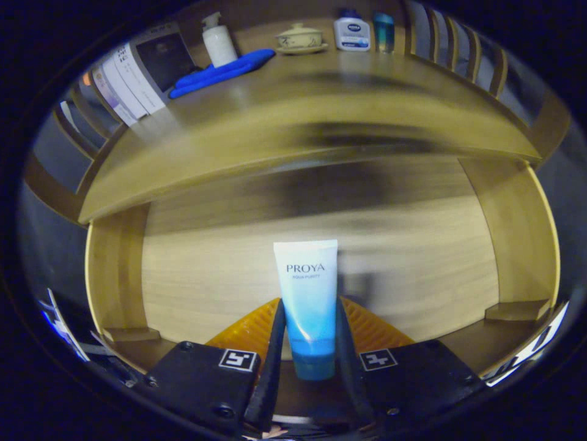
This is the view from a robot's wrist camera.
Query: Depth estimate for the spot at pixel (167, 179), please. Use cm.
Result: 10.4 centimeters
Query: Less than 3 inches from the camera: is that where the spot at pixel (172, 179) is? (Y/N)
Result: N
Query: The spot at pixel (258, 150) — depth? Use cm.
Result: 9.6 centimeters
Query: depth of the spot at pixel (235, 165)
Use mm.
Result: 96 millimeters
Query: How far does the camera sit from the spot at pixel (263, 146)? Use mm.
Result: 97 millimeters
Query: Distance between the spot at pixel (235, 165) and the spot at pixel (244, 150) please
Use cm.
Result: 1.1 centimeters
